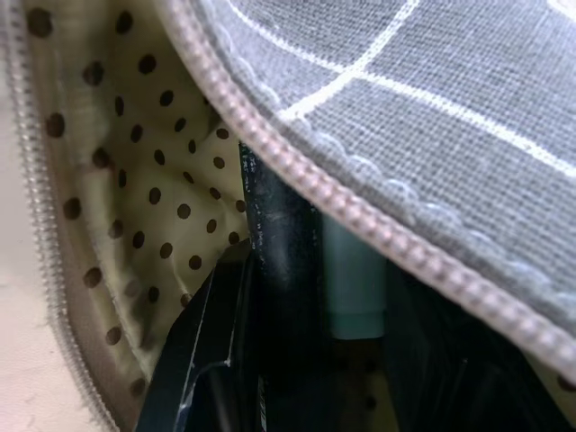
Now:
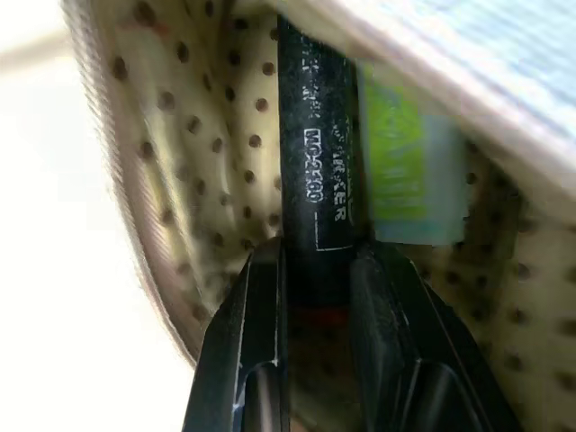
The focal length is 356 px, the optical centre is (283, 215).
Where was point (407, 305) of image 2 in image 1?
on the gripper
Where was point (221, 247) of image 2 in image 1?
on the gripper
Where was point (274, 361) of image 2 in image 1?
on the gripper
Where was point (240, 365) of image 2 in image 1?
on the gripper
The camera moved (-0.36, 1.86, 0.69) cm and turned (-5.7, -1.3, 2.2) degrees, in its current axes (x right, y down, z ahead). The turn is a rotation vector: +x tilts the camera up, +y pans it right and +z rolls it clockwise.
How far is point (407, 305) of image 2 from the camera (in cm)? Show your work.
In image 1: it moves with the camera, so can't triangulate
Depth ≈ 6.5 cm
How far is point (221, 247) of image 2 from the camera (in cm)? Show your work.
In image 1: it moves with the camera, so can't triangulate
Depth ≈ 9.1 cm
